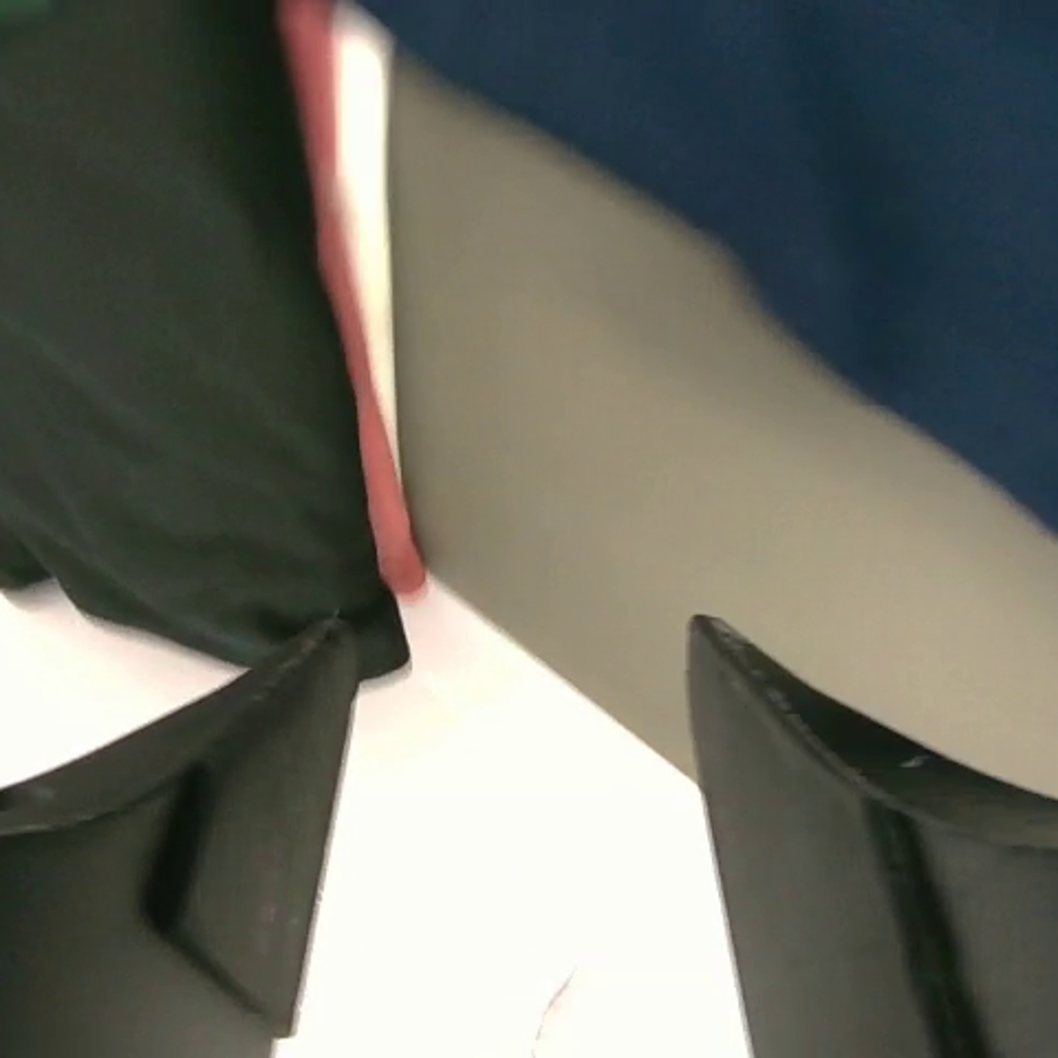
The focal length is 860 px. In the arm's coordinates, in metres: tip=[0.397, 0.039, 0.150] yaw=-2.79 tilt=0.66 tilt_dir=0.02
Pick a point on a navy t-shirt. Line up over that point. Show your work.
Navy t-shirt: at (900, 219)
Where the gripper would land: (806, 361)
Error right in the picture: about 0.015 m
Error up in the picture: about 0.041 m
Picture right, in the arm's axes = (cos(yaw), sin(yaw)) = (cos(-2.79), sin(-2.79)) = (-0.939, -0.344)
Picture up, in the arm's axes = (-sin(yaw), cos(yaw)) = (0.344, -0.939)
Move = error right * picture right + error up * picture up = 0.015 * (-0.939, -0.344) + 0.041 * (0.344, -0.939) = (0.000, -0.044) m
Target = tip + move = (0.397, 0.039) + (0.000, -0.044) = (0.397, -0.005) m
Length of the move = sqrt(0.000^2 + (-0.044)^2) = 0.044 m
Lined up already (within 0.02 m)? 0.044 >= 0.02, so no
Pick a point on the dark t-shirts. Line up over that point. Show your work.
Dark t-shirts: at (84, 331)
Where the gripper would land: (806, 361)
Error right in the picture: about -0.182 m
Error up in the picture: about -0.002 m
Picture right, in the arm's axes = (cos(yaw), sin(yaw)) = (cos(-2.79), sin(-2.79)) = (-0.939, -0.344)
Picture up, in the arm's axes = (-sin(yaw), cos(yaw)) = (0.344, -0.939)
Move = error right * picture right + error up * picture up = -0.182 * (-0.939, -0.344) + (-0.002) * (0.344, -0.939) = (0.170, 0.064) m
Target = tip + move = (0.397, 0.039) + (0.170, 0.064) = (0.567, 0.103) m
Length of the move = sqrt(0.170^2 + 0.064^2) = 0.182 m
Lined up already (within 0.02 m)? 0.182 >= 0.02, so no
